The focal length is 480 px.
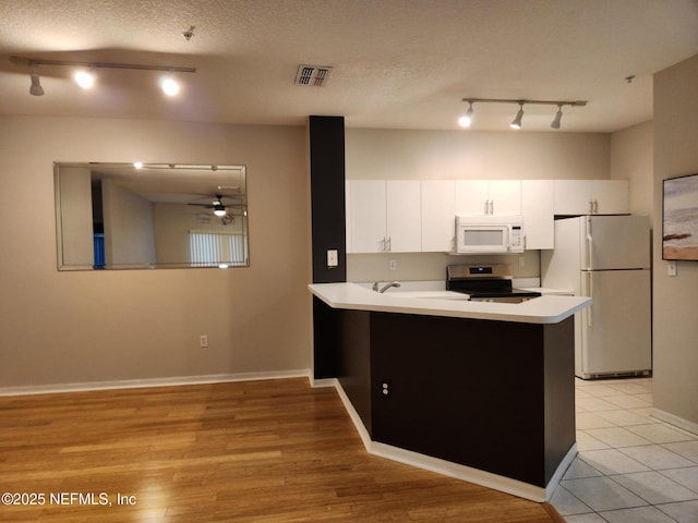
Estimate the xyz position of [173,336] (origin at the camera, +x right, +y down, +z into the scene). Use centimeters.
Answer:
(-169, 72, 462)

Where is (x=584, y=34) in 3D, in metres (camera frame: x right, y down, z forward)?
(1.36, -1.31, 2.76)

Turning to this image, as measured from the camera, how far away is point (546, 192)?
493 cm

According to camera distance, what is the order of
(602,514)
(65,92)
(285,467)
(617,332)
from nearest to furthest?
(602,514) → (285,467) → (65,92) → (617,332)

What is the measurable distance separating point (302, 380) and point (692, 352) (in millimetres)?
3191

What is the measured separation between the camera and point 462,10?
96.5 inches

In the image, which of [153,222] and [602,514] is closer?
[602,514]

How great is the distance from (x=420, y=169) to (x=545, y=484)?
333cm

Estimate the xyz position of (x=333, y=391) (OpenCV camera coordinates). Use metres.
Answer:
(-0.14, 1.18, 4.33)

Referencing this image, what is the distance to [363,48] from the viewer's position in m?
2.90

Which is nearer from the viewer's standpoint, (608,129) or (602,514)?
(602,514)

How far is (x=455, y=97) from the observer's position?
3891 mm

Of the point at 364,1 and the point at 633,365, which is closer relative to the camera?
the point at 364,1

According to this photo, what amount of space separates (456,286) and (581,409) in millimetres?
1708

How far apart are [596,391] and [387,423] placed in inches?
93.0

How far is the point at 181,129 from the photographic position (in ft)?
15.0

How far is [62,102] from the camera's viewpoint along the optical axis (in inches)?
153

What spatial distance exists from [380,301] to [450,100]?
2.02 metres

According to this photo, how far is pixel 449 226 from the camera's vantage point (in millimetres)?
4805

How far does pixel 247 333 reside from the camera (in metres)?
4.76

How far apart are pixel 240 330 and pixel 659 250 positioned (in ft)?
12.0

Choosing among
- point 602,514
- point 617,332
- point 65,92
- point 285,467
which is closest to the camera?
point 602,514

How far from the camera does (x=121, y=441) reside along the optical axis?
3.29 meters
